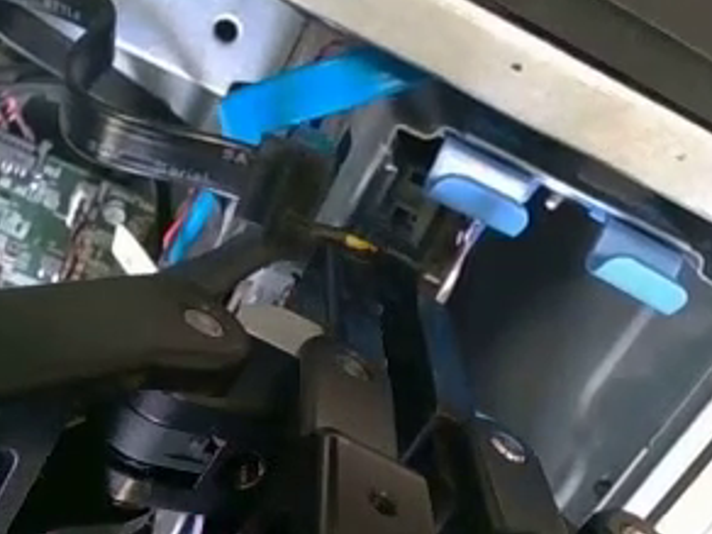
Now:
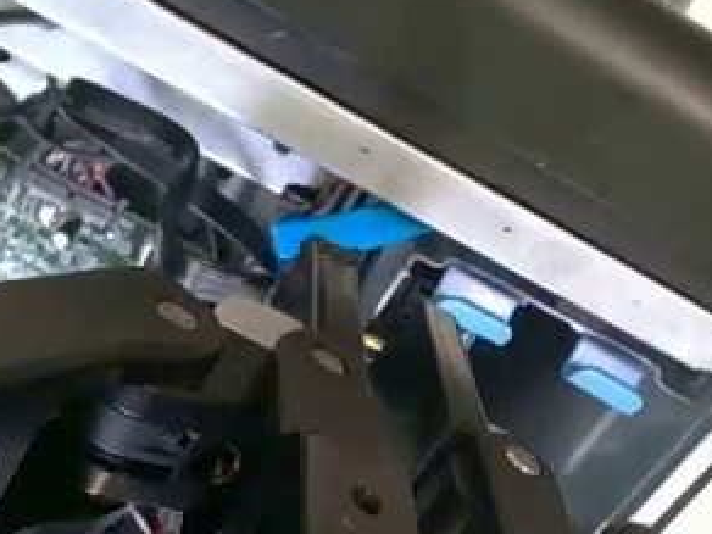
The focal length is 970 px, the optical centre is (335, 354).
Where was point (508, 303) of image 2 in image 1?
[518, 184]
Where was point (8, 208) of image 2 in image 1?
out of view
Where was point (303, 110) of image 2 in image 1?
out of view
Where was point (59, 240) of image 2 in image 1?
out of view
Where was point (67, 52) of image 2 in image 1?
out of view
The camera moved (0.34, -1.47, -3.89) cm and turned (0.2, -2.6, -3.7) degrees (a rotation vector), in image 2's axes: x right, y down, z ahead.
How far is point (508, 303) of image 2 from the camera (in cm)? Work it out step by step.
Same point in image 1: (518, 184)
Lens distortion: small
Without the rotation = (518, 184) rotated by (-0.2, 2.6, 3.7) degrees = (574, 200)
Shift in y = 200 − 303 = -103 px
Pixels from centre = 200 − 354 = -154 px
Depth = (focal length × move down − pixels from centre × move ahead) ÷ shift = (970 × (-1.47) − (-154) × (-3.89)) ÷ (-103) = (-1425.9 − 599.06) ÷ (-103) = -2024.96 ÷ (-103) = 19.7 cm
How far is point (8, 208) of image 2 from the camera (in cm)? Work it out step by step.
Same point in image 1: out of view, so can't triangulate
Estimated depth ≈ 33.4 cm
